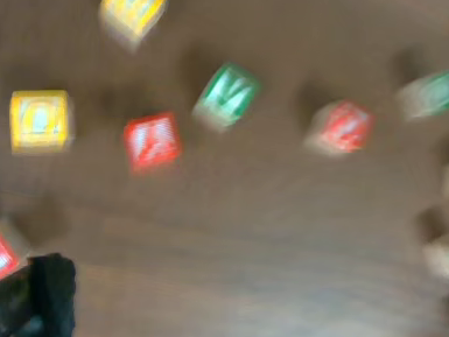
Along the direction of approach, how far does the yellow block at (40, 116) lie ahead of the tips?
Roughly 145 millimetres.
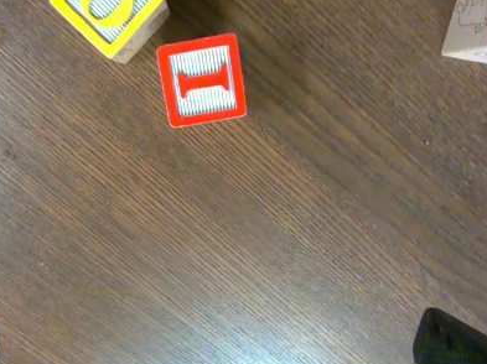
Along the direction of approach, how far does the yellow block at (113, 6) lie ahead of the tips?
Roughly 88 millimetres.
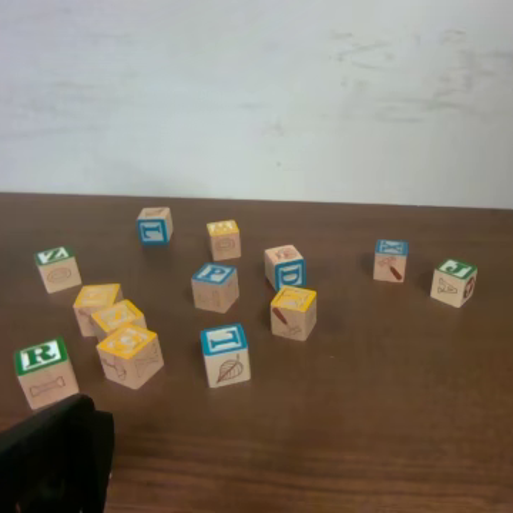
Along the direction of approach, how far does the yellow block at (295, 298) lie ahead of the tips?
Roughly 255 millimetres.
